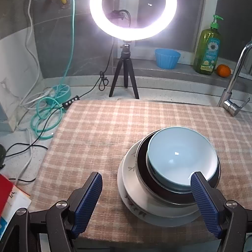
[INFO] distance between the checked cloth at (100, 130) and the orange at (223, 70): 60.1 cm
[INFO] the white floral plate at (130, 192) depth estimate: 23.8 cm
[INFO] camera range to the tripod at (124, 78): 59.2 cm
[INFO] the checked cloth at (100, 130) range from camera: 41.4 cm
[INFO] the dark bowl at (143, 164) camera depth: 21.7 cm
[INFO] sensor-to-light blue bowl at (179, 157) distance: 21.4 cm
